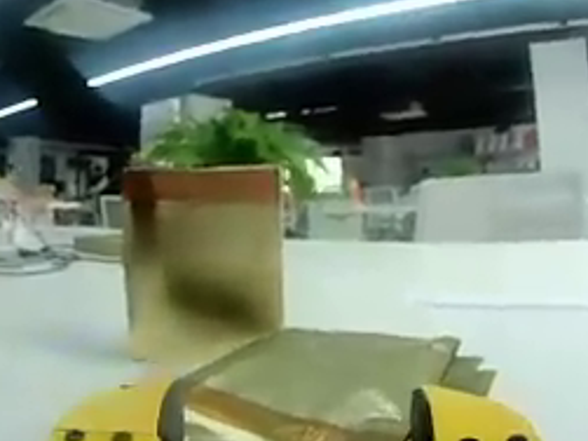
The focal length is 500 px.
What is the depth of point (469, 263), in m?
0.785
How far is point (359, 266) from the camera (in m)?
0.836
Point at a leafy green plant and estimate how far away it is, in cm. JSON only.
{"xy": [242, 139], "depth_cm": 96.3}
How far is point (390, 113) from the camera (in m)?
5.865
